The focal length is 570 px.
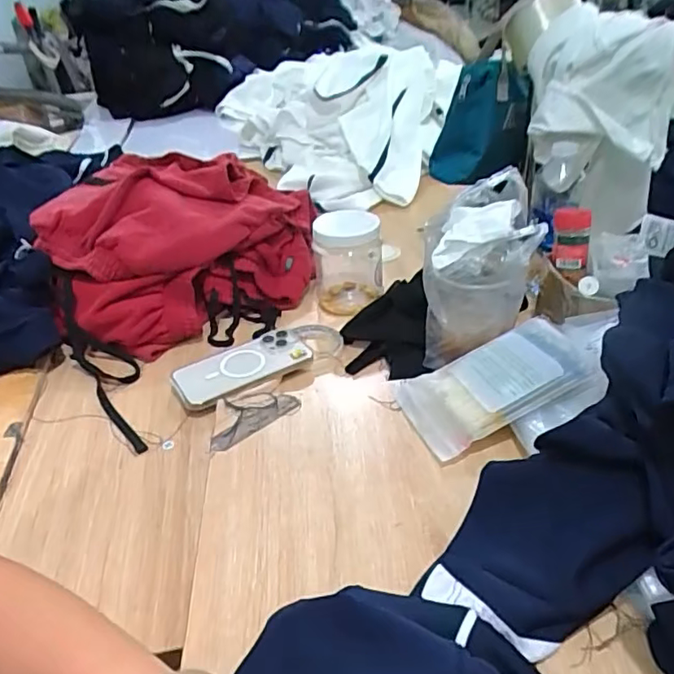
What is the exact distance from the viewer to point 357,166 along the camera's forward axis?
1.114 meters

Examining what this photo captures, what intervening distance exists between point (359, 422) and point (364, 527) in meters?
0.123

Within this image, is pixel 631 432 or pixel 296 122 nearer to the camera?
pixel 631 432

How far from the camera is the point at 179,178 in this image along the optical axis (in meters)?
0.837

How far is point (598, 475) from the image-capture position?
1.299ft

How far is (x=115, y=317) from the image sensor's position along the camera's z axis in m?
0.734

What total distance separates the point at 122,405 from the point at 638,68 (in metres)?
0.719

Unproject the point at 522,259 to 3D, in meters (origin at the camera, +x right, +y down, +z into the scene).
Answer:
(0.181, -0.076, 0.553)

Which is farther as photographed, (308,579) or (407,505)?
(407,505)

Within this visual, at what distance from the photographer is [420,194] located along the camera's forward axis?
3.702 feet

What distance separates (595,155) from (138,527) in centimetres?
69.4

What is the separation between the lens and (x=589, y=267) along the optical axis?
0.656 meters

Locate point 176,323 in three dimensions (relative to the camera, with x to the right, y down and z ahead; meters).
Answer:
(-0.211, -0.018, 0.744)

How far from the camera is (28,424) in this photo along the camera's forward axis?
64.4cm

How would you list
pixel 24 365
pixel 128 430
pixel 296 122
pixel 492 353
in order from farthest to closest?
1. pixel 296 122
2. pixel 24 365
3. pixel 128 430
4. pixel 492 353

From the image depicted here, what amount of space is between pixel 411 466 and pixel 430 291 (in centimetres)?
20.6

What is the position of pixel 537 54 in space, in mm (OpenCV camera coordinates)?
(259, -365, 731)

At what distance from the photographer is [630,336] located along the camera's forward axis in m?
0.420

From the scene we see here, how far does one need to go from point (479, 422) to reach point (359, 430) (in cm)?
11.4

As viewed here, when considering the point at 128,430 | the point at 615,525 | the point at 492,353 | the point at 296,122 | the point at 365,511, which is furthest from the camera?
the point at 296,122

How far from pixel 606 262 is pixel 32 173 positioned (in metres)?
0.998

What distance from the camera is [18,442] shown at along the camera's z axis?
617 millimetres
